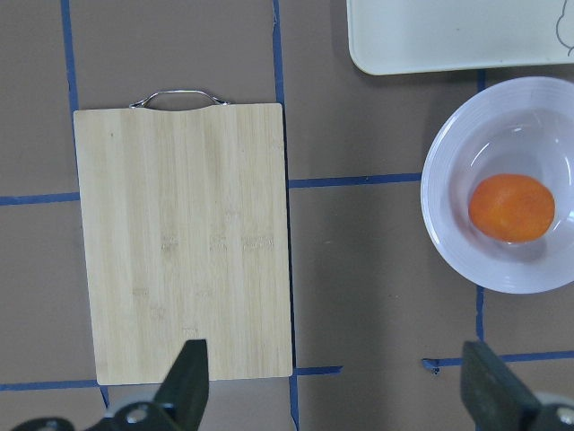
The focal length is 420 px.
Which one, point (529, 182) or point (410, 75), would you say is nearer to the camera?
point (529, 182)

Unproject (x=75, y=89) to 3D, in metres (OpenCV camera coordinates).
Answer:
(-0.248, -0.148, 0.482)

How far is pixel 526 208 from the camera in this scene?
0.45 meters

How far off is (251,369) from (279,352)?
0.131 ft

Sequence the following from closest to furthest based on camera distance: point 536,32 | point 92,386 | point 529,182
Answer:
point 529,182, point 536,32, point 92,386

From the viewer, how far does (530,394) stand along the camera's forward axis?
4.33 inches

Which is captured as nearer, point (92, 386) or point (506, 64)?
point (506, 64)

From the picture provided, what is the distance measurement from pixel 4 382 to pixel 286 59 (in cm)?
53.0

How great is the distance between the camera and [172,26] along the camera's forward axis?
47.7 centimetres

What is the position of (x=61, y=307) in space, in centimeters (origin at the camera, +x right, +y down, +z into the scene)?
(-28.0, 11.1, 51.1)

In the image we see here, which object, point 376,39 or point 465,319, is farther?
point 465,319

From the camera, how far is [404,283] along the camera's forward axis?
517mm

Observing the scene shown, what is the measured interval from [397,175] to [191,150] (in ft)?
0.81

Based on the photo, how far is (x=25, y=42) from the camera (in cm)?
47.5

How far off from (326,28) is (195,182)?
0.774 ft

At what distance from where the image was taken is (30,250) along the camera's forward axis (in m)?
0.50

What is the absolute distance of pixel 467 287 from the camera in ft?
1.71

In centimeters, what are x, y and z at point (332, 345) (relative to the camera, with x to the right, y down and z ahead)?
(5.4, 16.1, 52.5)

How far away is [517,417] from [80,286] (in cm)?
51.0

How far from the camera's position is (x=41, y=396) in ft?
1.72

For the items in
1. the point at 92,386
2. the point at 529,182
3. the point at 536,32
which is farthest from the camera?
the point at 92,386

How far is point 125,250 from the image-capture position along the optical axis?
1.631 feet

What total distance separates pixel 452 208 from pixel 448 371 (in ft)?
0.69
